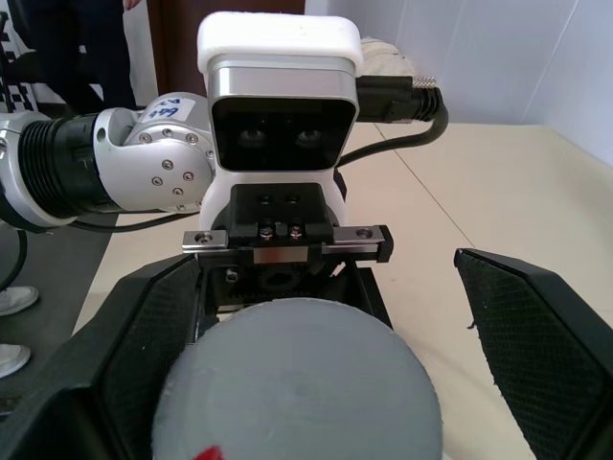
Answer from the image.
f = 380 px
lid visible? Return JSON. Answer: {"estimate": true}
